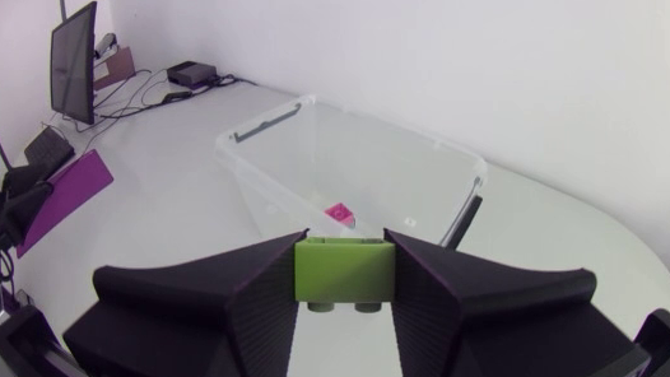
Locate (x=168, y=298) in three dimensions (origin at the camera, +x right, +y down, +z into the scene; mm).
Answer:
(-27, 19, 40)

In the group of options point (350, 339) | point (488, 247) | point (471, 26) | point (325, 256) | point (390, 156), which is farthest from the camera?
point (471, 26)

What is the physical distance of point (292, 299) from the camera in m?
0.086

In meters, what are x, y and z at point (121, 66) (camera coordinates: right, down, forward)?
(-1.620, -0.856, 1.592)

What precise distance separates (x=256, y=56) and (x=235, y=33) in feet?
0.436

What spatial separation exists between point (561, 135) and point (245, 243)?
2.072 ft

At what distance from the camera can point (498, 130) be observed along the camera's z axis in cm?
54.5

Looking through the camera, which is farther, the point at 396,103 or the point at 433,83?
the point at 396,103

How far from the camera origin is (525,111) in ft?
1.584

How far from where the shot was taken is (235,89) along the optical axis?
0.894 metres

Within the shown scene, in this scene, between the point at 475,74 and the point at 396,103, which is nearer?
the point at 475,74

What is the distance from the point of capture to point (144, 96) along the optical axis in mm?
919

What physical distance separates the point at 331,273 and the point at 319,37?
0.722 meters

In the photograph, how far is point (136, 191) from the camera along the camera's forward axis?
515mm

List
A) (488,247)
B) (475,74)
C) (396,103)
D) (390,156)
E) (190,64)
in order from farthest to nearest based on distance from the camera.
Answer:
(190,64) > (396,103) > (475,74) > (488,247) > (390,156)

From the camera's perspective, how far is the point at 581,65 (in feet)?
1.158

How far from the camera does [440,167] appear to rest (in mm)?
340

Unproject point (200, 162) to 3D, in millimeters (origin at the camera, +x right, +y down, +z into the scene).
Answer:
(-298, -53, 593)

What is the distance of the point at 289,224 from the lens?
0.326 m

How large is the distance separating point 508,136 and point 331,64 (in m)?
0.475

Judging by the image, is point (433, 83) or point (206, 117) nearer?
point (433, 83)

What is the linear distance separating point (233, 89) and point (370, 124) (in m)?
0.688

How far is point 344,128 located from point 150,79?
1148mm
